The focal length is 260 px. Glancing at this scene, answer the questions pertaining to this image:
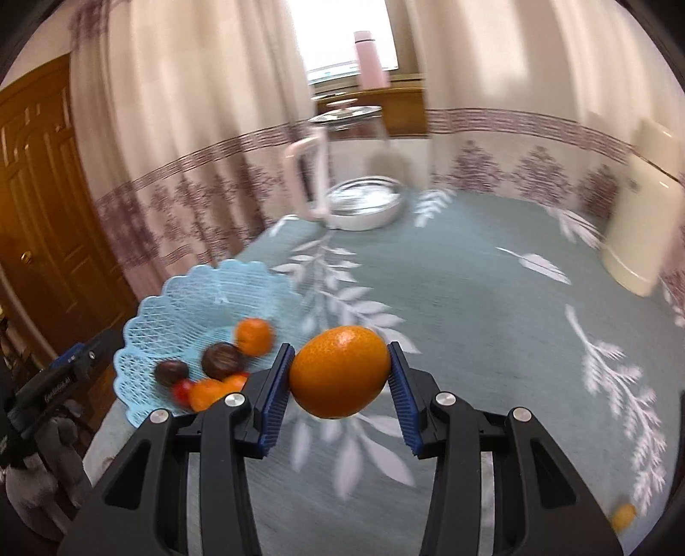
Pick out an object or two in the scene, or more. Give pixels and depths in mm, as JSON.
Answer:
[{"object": "orange", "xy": [340, 371], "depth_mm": 96}]

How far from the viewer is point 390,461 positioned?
162mm

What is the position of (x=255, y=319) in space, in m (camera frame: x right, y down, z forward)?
(-0.083, 0.037, 0.250)

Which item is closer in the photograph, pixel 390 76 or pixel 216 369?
pixel 216 369

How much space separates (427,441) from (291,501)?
15.7 centimetres

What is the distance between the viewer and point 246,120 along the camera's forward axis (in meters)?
0.55

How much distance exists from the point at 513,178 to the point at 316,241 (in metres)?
0.43

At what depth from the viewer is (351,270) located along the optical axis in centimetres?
34.0

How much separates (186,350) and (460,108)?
0.59m

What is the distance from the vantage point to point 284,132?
54.1cm

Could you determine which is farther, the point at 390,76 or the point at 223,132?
the point at 223,132

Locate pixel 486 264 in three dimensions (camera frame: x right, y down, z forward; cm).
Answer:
(18.7, -2.3, 29.9)

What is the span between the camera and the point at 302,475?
16.1 cm

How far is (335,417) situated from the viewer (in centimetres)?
10.1

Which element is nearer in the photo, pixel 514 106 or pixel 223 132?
pixel 514 106

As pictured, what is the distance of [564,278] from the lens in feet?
0.81

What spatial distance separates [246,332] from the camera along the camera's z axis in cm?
24.1

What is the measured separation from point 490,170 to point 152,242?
150.6 cm
